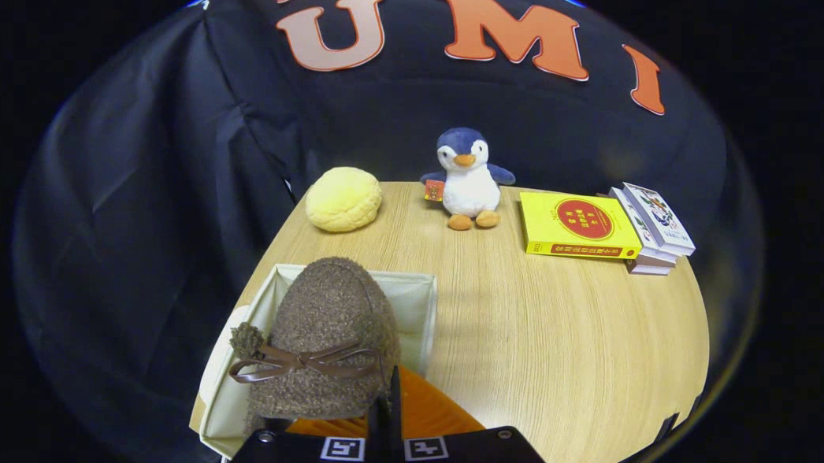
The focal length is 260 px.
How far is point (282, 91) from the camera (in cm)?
59.9
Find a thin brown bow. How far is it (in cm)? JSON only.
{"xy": [300, 362], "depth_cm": 11.9}
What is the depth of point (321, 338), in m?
0.13
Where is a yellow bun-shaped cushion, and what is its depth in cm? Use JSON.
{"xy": [343, 198], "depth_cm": 49.0}
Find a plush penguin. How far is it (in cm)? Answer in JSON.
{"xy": [467, 178], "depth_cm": 46.0}
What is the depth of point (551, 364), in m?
0.31
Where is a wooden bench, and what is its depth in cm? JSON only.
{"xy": [544, 342], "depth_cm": 33.7}
